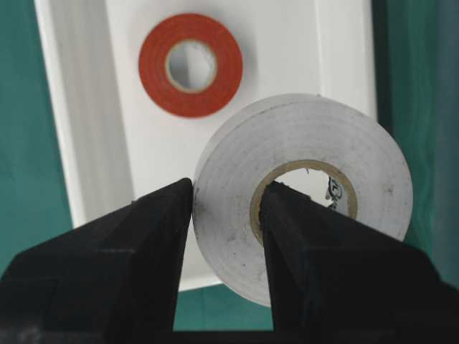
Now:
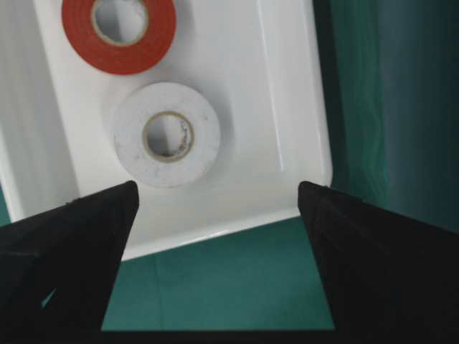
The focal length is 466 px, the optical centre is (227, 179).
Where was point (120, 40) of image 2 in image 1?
[188, 86]
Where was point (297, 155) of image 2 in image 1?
hidden
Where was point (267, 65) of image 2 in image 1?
hidden
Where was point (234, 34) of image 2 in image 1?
[295, 81]
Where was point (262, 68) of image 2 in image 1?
hidden
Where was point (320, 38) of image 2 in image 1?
[378, 88]
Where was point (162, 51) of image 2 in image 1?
[227, 98]
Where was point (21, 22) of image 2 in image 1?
[100, 64]
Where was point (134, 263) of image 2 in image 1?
[184, 291]
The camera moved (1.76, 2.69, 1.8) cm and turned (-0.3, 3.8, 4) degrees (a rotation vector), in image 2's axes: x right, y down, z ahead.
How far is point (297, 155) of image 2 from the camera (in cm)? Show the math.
Same point in image 1: hidden, so can't triangulate
Estimated depth ≈ 35.9 cm
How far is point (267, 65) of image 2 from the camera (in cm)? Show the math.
Same point in image 1: hidden, so can't triangulate
Estimated depth ≈ 35.2 cm
